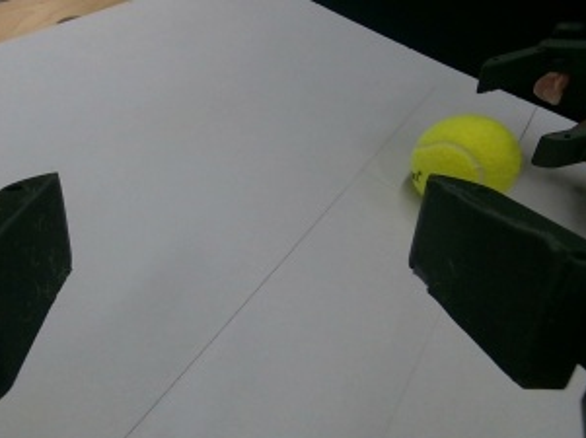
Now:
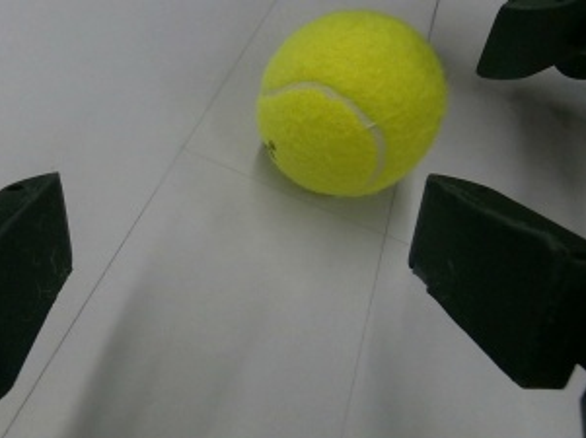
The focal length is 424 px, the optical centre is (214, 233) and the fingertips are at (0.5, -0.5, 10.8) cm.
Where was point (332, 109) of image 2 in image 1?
[459, 156]
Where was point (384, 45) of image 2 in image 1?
[490, 132]
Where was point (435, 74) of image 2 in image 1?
[515, 151]
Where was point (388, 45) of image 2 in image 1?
[492, 132]
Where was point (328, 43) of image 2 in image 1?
[461, 126]
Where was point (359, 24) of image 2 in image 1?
[478, 120]
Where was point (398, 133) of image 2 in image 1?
[491, 173]
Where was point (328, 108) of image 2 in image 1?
[457, 155]
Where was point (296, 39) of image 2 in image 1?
[444, 122]
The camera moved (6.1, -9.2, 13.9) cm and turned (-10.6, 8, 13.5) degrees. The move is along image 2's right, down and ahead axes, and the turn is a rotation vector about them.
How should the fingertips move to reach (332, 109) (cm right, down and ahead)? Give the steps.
Match in image 1: (459, 156)
Lens distortion: small
Corrected for the turn = (459, 156) rotated by (10.6, -8, -13.5) degrees = (365, 30)
Shift in y = 30 - 109 = -79 px
Pixels from centre = 30 - 233 = -203 px
Depth = (focal length · move down - pixels from centre · move ahead) / shift = (424 · (-9.2) - (-203) · 13.9) / (-79) = (-3900.8 - (-2821.7)) / (-79) = -1079.1 / (-79) = 13.7 cm
Right of the camera = (x - centre x) · depth / focal length = (332 - 214) · 13.7 / 424 = 3.8 cm
Down from the camera = (y - centre y) · depth / focal length = (109 - 233) · 13.7 / 424 = -4.0 cm
From the fingertips = (right, down, depth) - fingertips = (3.8, -4.0, 13.7) - (0.5, -0.5, 10.8) = (3.3, -3.5, 2.9) cm
Would the fingertips close on that exact spot? no
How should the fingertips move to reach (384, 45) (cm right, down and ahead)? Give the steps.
Match in image 1: (490, 132)
Lens distortion: small
Corrected for the turn = (490, 132) rotated by (10.6, -8, -13.5) degrees = (390, -1)
Shift in y = -1 - 45 = -46 px
Pixels from centre = -1 - 233 = -234 px
Depth = (focal length · move down - pixels from centre · move ahead) / shift = (424 · (-9.2) - (-234) · 13.9) / (-46) = (-3900.8 - (-3252.6)) / (-46) = -648.2 / (-46) = 14.1 cm
Right of the camera = (x - centre x) · depth / focal length = (384 - 214) · 14.1 / 424 = 5.7 cm
Down from the camera = (y - centre y) · depth / focal length = (45 - 233) · 14.1 / 424 = -6.3 cm
From the fingertips = (right, down, depth) - fingertips = (5.7, -6.3, 14.1) - (0.5, -0.5, 10.8) = (5.2, -5.8, 3.3) cm
Would the fingertips close on that exact spot? no
